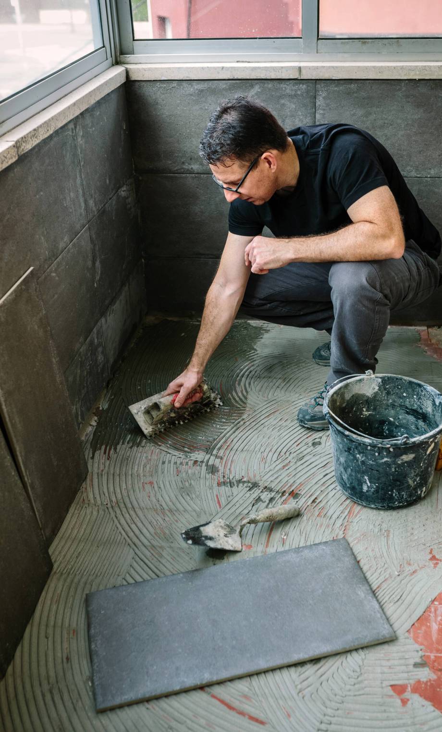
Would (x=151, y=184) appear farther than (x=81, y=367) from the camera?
Yes

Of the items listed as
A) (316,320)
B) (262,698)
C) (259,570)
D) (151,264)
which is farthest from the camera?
(151,264)

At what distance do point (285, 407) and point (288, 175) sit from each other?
0.88m

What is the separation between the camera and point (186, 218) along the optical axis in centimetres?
302

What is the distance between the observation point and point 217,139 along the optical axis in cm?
198

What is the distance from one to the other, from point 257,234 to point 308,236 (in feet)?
0.92

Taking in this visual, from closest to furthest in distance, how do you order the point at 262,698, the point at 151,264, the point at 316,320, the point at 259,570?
the point at 262,698 → the point at 259,570 → the point at 316,320 → the point at 151,264

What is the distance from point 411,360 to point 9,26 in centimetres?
196

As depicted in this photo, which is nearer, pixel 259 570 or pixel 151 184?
pixel 259 570

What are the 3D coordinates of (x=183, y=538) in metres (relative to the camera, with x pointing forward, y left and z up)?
(1.90, 0.11, -0.51)

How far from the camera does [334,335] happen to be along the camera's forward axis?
2223 millimetres

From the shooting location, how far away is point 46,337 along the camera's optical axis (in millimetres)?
1941

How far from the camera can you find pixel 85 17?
8.39 ft

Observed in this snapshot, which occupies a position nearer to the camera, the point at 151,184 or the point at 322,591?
the point at 322,591

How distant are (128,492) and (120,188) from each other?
137 centimetres

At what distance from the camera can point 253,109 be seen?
79.8 inches

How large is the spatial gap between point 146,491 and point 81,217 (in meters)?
1.03

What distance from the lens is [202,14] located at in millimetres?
2752

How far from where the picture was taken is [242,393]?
2.61 m

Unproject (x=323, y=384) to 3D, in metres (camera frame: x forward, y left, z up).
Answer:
(2.64, -0.42, -0.08)

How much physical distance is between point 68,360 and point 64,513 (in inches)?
21.9

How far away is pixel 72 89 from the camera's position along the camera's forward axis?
7.64 feet

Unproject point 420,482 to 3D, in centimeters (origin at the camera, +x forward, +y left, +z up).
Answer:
(197, -61, -36)
